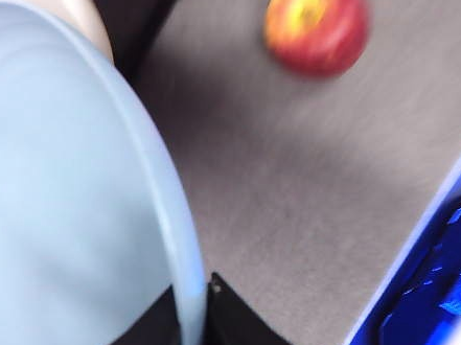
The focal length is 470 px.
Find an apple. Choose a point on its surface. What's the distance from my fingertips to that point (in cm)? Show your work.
Where the fingertips would meet: at (198, 288), depth ≈ 13.3 cm
Apple: at (318, 15), depth ≈ 31.1 cm
Ahead = object depth - fingertip depth = 31.1 - 13.3 = 17.8 cm
Right of the fingertips ≈ 7.8 cm
Down from the fingertips ≈ -14.3 cm
Total distance = √(ahead² + right² + down²) = √(17.8² + 7.8² + (-14.3)²) = 24.1 cm
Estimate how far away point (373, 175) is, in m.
0.343
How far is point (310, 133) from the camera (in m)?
0.363
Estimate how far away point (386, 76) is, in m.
0.350
